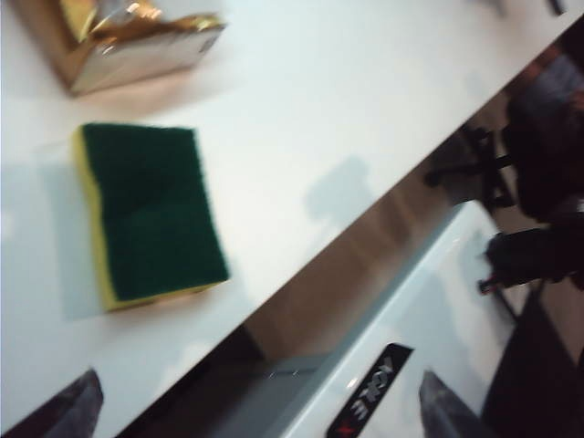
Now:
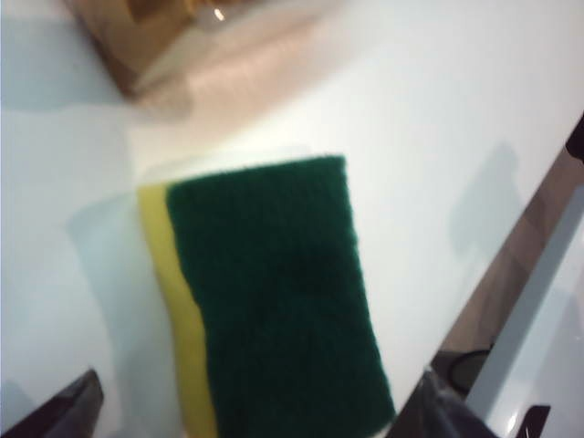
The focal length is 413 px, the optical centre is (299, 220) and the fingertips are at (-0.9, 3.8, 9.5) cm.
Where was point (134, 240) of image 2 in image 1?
[68, 164]
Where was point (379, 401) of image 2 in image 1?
[216, 266]
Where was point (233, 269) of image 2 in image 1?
[119, 170]
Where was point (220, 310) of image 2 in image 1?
[110, 189]
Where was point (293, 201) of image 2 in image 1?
[158, 146]
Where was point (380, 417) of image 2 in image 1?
[216, 275]
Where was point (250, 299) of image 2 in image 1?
[129, 189]
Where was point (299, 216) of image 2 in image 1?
[162, 154]
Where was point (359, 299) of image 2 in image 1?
[205, 208]
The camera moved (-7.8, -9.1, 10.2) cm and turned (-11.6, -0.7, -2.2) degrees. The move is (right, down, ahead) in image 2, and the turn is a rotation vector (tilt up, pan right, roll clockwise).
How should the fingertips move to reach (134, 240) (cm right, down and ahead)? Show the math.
Same point in image 1: (68, 164)
Lens distortion: small
Without the rotation = (68, 164) rotated by (11.6, 0.7, 2.2) degrees = (67, 67)
Parallax in y = 67 - 240 = -173 px
Pixels from centre = 67 - 220 = -153 px
Depth = (focal length · move down - pixels from centre · move ahead) / parallax = (413 · (-9.1) - (-153) · 10.2) / (-173) = (-3758.3 - (-1560.6)) / (-173) = -2197.7 / (-173) = 12.7 cm
Right of the camera = (x - centre x) · depth / focal length = (134 - 299) · 12.7 / 413 = -5.1 cm
Down from the camera = (y - centre y) · depth / focal length = (240 - 220) · 12.7 / 413 = 0.6 cm
Offset = (right, down, depth) - fingertips = (-5.1, 0.6, 12.7) - (-0.9, 3.8, 9.5) = (-4.2, -3.2, 3.2) cm
Between the fingers? no
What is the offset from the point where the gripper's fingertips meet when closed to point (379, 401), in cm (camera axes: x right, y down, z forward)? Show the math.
Same point in image 1: (216, 266)
Lens distortion: small
Without the rotation = (216, 266) rotated by (11.6, 0.7, 2.2) degrees = (221, 179)
Parallax in y = 179 - 401 = -222 px
Pixels from centre = 179 - 220 = -41 px
Depth = (focal length · move down - pixels from centre · move ahead) / parallax = (413 · (-9.1) - (-41) · 10.2) / (-222) = (-3758.3 - (-418.2)) / (-222) = -3340.1 / (-222) = 15.0 cm
Right of the camera = (x - centre x) · depth / focal length = (379 - 299) · 15.0 / 413 = 2.9 cm
Down from the camera = (y - centre y) · depth / focal length = (401 - 220) · 15.0 / 413 = 6.6 cm
Offset = (right, down, depth) - fingertips = (2.9, 6.6, 15.0) - (-0.9, 3.8, 9.5) = (3.8, 2.8, 5.5) cm
Between the fingers? no
